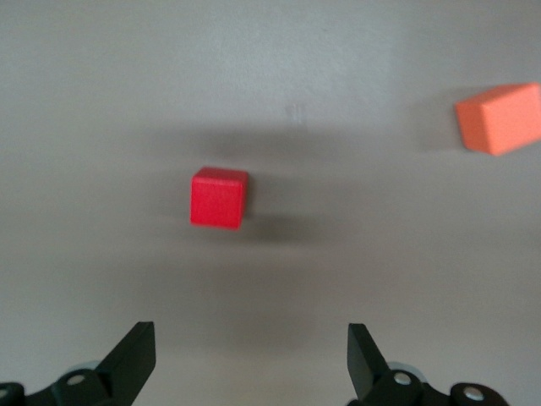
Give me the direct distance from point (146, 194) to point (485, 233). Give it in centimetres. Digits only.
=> 38.6
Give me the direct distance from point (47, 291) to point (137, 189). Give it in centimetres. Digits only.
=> 18.4
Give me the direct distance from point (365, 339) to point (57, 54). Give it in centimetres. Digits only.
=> 37.1
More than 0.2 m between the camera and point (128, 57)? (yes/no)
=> Yes
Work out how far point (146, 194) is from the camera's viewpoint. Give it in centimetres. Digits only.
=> 36.2
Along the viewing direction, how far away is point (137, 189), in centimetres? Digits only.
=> 36.1
